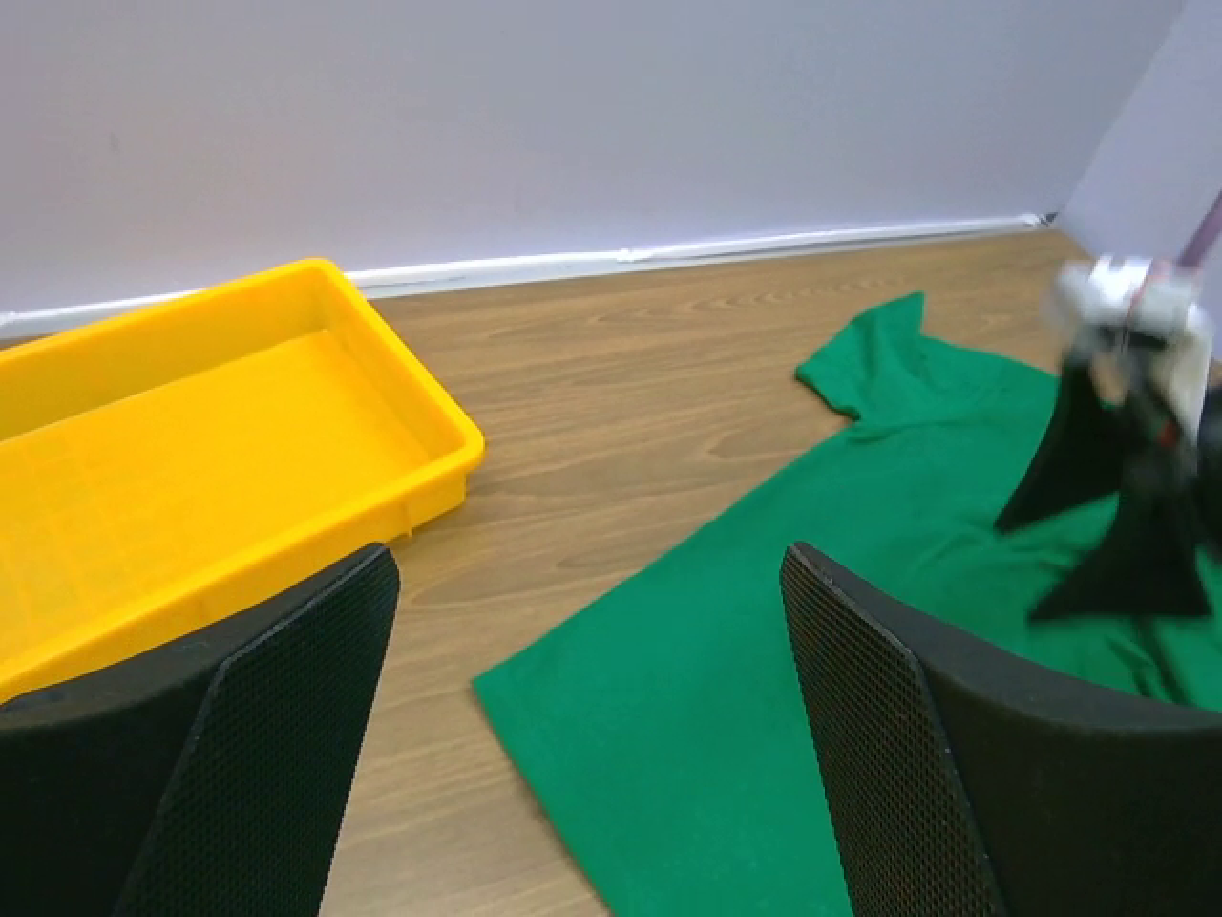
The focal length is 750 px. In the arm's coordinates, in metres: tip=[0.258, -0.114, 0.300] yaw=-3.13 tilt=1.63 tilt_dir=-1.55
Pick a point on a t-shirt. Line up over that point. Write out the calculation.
T-shirt: pixel (652, 721)
Going straight down, the gripper lands at: (542, 899)
Error right in the image ~ 0.057 m
Error up in the image ~ 0.094 m
Image right, in the arm's axes = (cos(yaw), sin(yaw)) = (cos(-3.13), sin(-3.13)) = (-1.000, -0.012)
Image up, in the arm's axes = (-sin(yaw), cos(yaw)) = (0.012, -1.000)
Move = error right * image right + error up * image up = 0.057 * (-1.000, -0.012) + 0.094 * (0.012, -1.000) = (-0.056, -0.095) m
New position = tip + move = (0.258, -0.114) + (-0.056, -0.095) = (0.202, -0.209) m
Length of the move = sqrt((-0.056)**2 + (-0.095)**2) = 0.110 m
Lined up before moving (within 0.02 m)? 0.110 >= 0.02, so no
